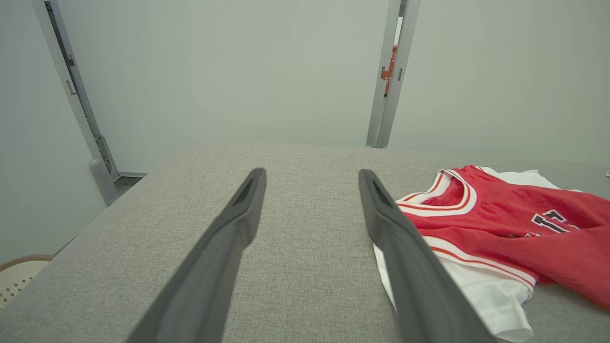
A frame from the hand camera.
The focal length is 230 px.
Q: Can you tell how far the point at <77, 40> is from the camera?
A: Approx. 68.8 cm
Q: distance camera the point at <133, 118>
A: Approx. 81.0 cm
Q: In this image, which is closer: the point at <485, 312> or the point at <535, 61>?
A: The point at <485, 312>
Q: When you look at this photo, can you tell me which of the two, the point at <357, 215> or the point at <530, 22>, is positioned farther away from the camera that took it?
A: The point at <530, 22>
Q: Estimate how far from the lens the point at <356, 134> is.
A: Approx. 80.6 cm
